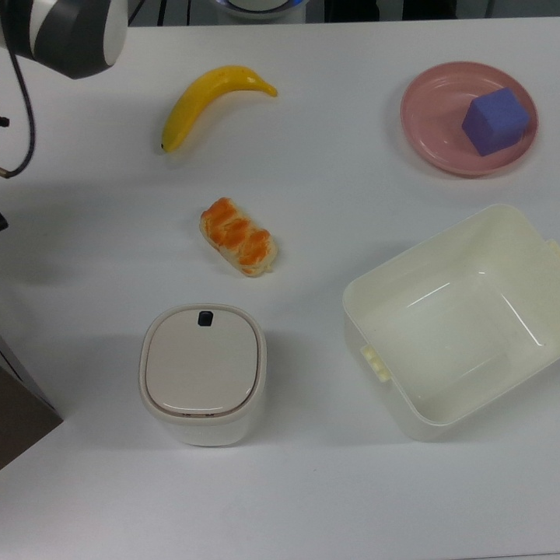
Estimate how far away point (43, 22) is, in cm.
60.4
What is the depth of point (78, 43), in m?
0.611
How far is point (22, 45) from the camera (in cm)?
62.5
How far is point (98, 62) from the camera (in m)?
0.637
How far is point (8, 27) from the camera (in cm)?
61.0
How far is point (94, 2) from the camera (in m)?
0.603
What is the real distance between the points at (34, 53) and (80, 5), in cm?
6.8
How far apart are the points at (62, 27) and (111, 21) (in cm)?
4.3
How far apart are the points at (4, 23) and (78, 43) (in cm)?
6.6
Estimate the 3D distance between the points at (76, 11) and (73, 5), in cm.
0.6
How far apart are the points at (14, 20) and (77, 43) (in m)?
0.056
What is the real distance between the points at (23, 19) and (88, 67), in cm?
6.4
